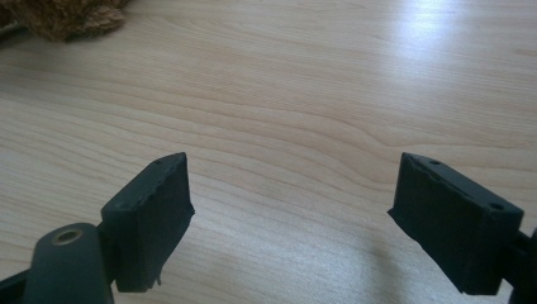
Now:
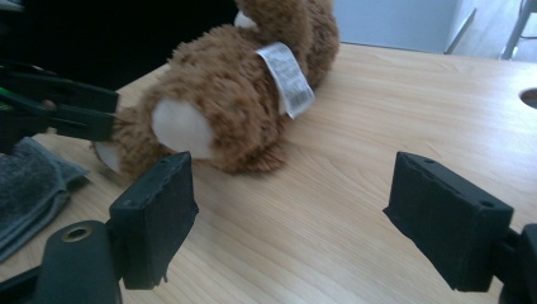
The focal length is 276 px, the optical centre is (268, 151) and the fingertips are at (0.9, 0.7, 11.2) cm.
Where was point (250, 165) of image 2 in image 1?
[80, 26]
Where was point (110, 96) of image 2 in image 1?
out of view
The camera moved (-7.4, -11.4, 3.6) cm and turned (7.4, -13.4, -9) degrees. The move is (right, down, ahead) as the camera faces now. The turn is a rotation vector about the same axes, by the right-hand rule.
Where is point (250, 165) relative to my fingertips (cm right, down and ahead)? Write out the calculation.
Same point in image 1: (80, 26)
Lens distortion: small
Without the rotation = (80, 26) rotated by (-7.4, 13.4, 9) degrees = (184, 59)
Shift in y = 59 - 165 = -106 px
Pixels from centre = 59 - 151 = -92 px
Depth = (focal length * move down - pixels from centre * move ahead) / shift = (276 * (-11.4) - (-92) * 3.6) / (-106) = (-3146.4 - (-331.2)) / (-106) = -2815.2 / (-106) = 26.6 cm
Right of the camera = (x - centre x) * depth / focal length = (250 - 268) * 26.6 / 276 = -1.7 cm
Down from the camera = (y - centre y) * depth / focal length = (165 - 151) * 26.6 / 276 = 1.3 cm
From the fingertips = (right, down, depth) - fingertips = (-1.7, 1.3, 26.6) - (0.9, 0.7, 11.2) = (-2.6, 0.6, 15.4) cm
Between the fingers? no
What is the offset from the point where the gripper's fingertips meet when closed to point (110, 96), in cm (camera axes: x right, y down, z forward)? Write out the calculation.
Same point in image 1: out of view, so can't triangulate
Depth ≈ 26.7 cm
Right of the camera = (x - centre x) * depth / focal length = (110 - 268) * 26.7 / 276 = -15.3 cm
Down from the camera = (y - centre y) * depth / focal length = (96 - 151) * 26.7 / 276 = -5.3 cm
From the fingertips = (right, down, depth) - fingertips = (-15.3, -5.3, 26.7) - (0.9, 0.7, 11.2) = (-16.2, -6.0, 15.5) cm
Between the fingers? no
